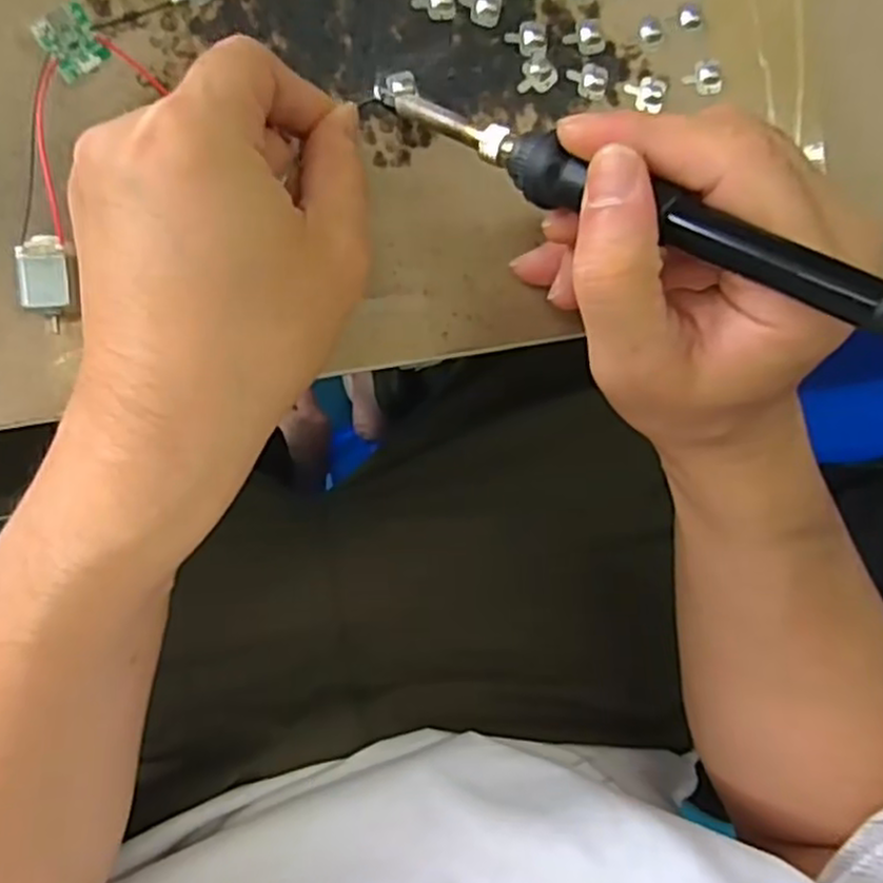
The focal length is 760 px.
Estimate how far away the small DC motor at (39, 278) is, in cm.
25.1
